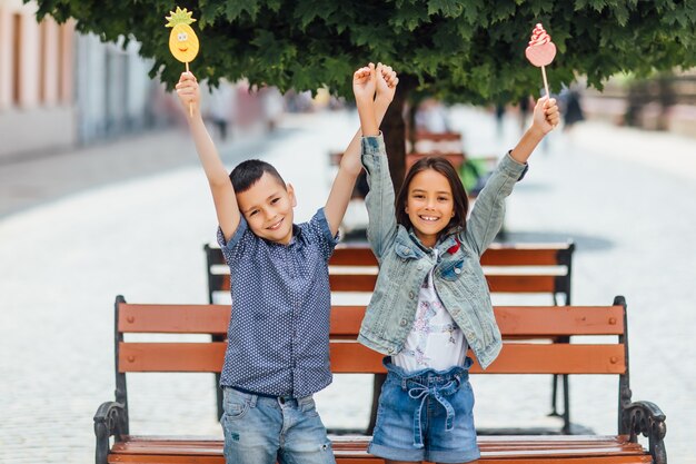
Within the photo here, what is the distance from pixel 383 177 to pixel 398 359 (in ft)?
1.87

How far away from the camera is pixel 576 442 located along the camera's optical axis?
666 centimetres

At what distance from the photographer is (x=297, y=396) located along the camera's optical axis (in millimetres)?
5587

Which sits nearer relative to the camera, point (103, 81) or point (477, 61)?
point (477, 61)

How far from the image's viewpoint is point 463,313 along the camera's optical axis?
5.62 meters

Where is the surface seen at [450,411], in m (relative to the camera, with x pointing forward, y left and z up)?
(5.51, -0.30, -0.52)

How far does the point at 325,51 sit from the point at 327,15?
47cm

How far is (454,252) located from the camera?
5.79 m

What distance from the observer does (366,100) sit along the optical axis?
224 inches

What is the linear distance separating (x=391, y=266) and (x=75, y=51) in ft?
152

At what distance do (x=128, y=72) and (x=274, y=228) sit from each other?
5558 cm

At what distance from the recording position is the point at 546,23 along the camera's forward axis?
6.73 m

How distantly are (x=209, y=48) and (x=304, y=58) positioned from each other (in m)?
0.37

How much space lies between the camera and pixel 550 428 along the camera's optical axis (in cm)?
922

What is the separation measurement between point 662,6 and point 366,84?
1.37 m

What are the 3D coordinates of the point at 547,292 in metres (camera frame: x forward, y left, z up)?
(8.95, -0.95, -0.29)

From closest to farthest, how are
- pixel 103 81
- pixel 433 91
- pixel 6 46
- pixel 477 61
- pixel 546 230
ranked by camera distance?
pixel 477 61
pixel 433 91
pixel 546 230
pixel 6 46
pixel 103 81

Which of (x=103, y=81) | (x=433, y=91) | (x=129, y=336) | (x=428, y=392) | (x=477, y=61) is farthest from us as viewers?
(x=103, y=81)

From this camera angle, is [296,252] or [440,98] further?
[440,98]

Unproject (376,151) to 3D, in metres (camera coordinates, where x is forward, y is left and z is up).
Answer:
(5.77, -0.09, 0.25)

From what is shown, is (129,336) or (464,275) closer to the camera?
(464,275)

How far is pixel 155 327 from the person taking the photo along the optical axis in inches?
274

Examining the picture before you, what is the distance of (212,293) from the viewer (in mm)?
8438
